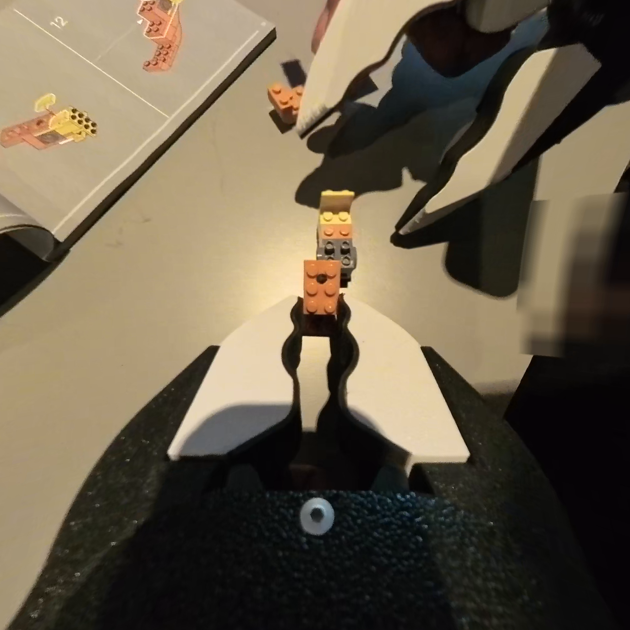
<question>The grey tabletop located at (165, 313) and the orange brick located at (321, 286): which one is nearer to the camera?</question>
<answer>orange brick</answer>
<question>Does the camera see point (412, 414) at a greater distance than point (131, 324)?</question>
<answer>No</answer>
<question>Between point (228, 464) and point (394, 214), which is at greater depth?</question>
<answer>point (394, 214)</answer>
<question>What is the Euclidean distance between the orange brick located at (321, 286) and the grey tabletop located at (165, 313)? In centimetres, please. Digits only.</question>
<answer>8.8</answer>
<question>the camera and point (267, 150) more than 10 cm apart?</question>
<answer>Yes</answer>
